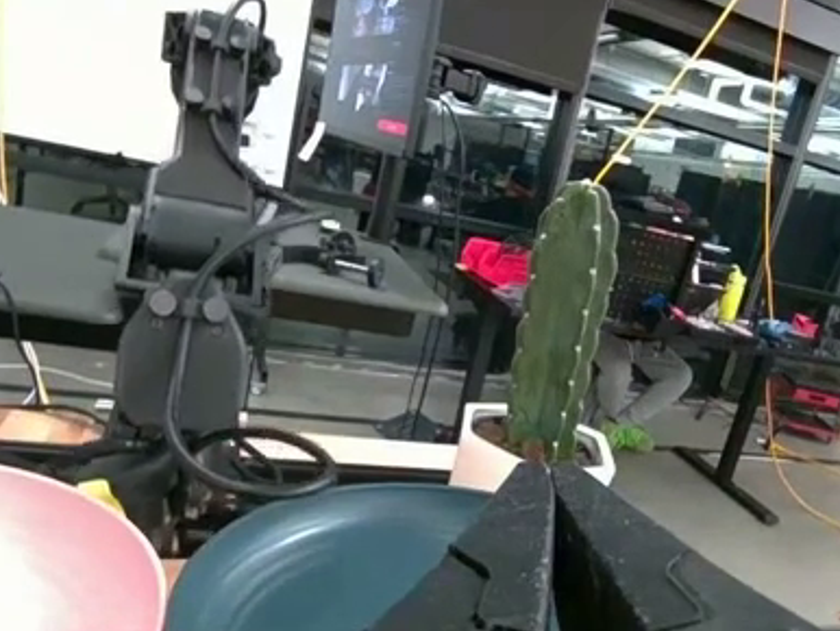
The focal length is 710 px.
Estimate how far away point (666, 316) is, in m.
2.48
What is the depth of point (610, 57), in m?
3.62
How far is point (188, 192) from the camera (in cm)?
43.7
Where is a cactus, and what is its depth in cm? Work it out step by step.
Position in the image: (573, 268)
Endpoints: (524, 312), (599, 327)
Apparent span = √((599 - 524)² + (327 - 312)²) = 76 px
True span ≈ 6.0 cm
Depth = focal length · true span / apparent span = 710 · 6.0 / 76 = 56.1 cm
